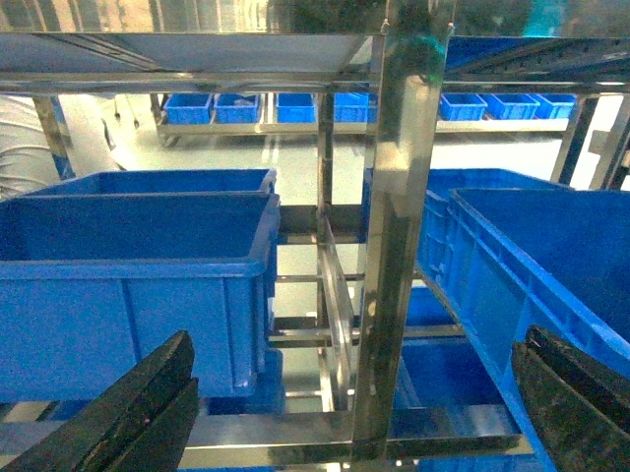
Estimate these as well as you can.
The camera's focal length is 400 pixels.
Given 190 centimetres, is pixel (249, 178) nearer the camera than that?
Yes.
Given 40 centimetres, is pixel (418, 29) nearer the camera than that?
Yes.
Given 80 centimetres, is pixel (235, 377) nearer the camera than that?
Yes.
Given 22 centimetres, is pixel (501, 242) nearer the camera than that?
No.
